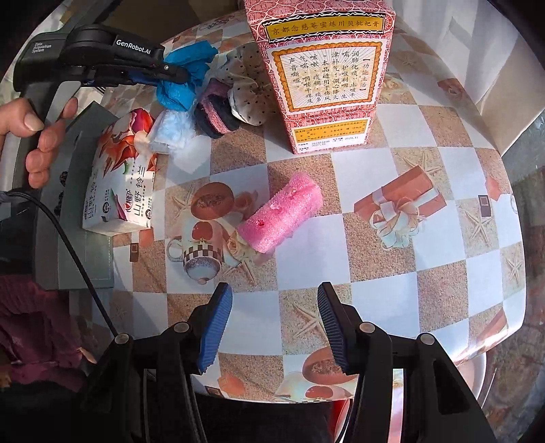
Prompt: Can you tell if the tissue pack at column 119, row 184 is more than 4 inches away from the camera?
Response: yes

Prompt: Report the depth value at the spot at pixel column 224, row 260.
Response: 8.1 inches

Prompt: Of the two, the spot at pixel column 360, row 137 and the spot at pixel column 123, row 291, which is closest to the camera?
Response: the spot at pixel column 360, row 137

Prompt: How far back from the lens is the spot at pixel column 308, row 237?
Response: 7.5 inches

